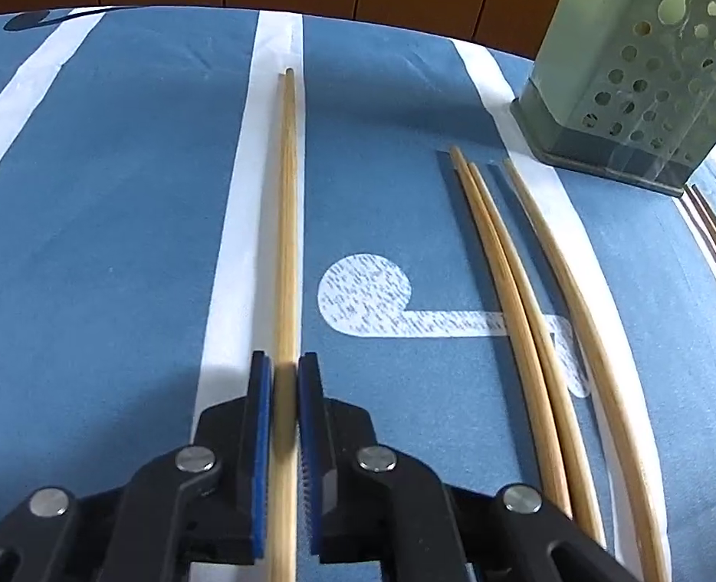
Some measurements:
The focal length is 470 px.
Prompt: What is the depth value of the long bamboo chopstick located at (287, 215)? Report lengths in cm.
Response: The depth is 16.7cm.

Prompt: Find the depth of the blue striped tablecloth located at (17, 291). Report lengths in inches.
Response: Close to 4.9in.

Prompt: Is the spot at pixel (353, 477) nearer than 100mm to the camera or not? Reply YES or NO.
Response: YES.

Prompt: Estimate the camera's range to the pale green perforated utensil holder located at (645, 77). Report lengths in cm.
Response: It's roughly 18.7cm from the lens.

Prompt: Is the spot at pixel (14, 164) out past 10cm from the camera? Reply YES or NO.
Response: YES.

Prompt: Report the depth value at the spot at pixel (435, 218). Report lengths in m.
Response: It's 0.187m away.

